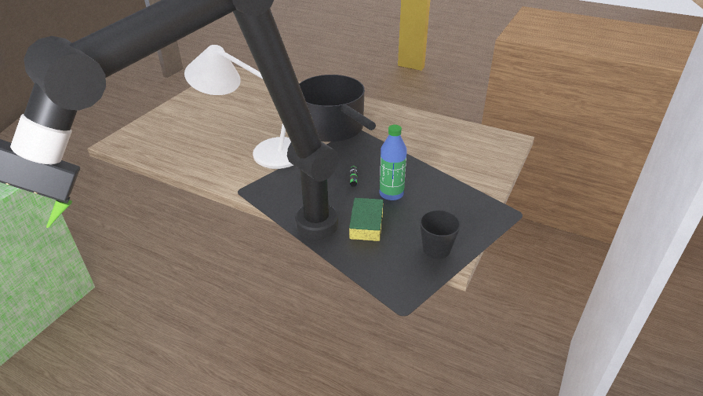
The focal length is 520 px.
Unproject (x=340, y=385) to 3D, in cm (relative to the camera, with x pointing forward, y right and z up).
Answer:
(175.8, -3.8, -63.3)

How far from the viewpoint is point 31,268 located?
1821mm

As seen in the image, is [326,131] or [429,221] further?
[326,131]

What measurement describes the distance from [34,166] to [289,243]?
1.642 m

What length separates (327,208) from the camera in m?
1.155

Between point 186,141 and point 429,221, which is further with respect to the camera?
point 186,141

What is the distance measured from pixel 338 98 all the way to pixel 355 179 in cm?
39.7

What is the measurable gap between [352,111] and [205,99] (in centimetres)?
58.8

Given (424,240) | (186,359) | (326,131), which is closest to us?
(424,240)

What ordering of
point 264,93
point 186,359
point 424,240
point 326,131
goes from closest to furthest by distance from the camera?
point 424,240 → point 326,131 → point 264,93 → point 186,359

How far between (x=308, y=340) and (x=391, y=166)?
94.2 cm

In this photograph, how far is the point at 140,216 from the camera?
245.9 cm

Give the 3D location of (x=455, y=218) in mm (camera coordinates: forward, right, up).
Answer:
(1105, 221, -43)

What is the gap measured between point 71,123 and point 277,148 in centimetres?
75.2

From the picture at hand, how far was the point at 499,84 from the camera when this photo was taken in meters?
2.116

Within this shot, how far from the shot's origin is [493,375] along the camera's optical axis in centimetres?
178.2

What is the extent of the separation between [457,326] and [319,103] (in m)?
0.977

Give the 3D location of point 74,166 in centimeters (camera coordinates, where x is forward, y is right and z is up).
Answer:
(72.9, -38.8, 4.3)

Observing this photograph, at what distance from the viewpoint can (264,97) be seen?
170.8 centimetres

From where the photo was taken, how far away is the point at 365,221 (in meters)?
1.156

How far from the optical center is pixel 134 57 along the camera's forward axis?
70.9cm

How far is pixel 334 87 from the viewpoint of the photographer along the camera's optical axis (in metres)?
1.590

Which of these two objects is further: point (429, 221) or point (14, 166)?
point (429, 221)
